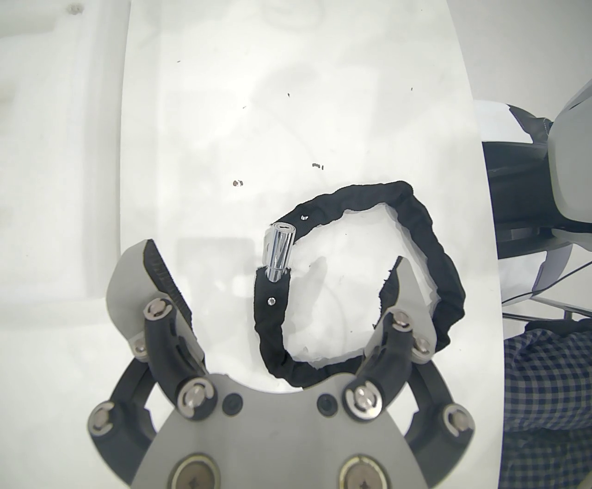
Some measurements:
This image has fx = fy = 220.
### I'm checking: the spot at pixel (241, 203) further than 0.3 meters from the camera?
[a] No
[b] Yes
[a] No

### I'm checking: the spot at pixel (202, 202) further than 0.5 meters from the camera?
[a] Yes
[b] No
[b] No

### I'm checking: the spot at pixel (227, 127) further than 0.4 meters from the camera?
[a] No
[b] Yes
[a] No

